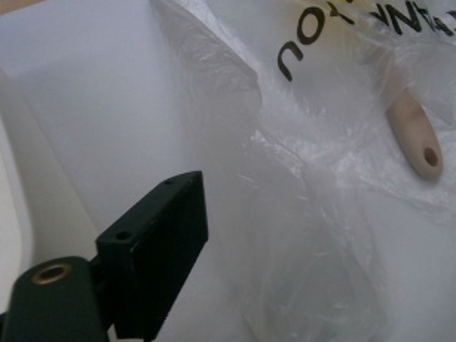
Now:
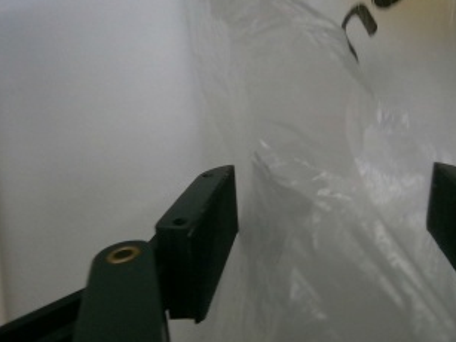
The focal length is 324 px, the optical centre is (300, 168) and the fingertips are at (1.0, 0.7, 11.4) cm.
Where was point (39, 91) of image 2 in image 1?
[77, 124]
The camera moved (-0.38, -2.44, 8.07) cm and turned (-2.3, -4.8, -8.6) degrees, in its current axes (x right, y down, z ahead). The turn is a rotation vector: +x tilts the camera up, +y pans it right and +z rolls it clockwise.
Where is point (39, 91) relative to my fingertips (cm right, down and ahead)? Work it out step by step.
In image 1: (77, 124)
Lens distortion: small
Without the rotation = (77, 124) rotated by (2.3, 4.8, 8.6) degrees = (123, 84)
Parallax in x = 123 - 39 = 84 px
Pixels from centre = 123 - 300 = -177 px
Depth = (focal length * move right - pixels from centre * move ahead) / parallax = (324 * (-0.38) - (-177) * 8.07) / 84 = (-123.12 - (-1428.39)) / 84 = 1305.27 / 84 = 15.5 cm
Right of the camera = (x - centre x) * depth / focal length = (39 - 300) * 15.5 / 324 = -12.5 cm
Down from the camera = (y - centre y) * depth / focal length = (91 - 168) * 15.5 / 324 = -3.7 cm
From the fingertips = (right, down, depth) - fingertips = (-12.5, -3.7, 15.5) - (1.0, 0.7, 11.4) = (-13.5, -4.4, 4.1) cm
Would the fingertips close on that exact spot? no
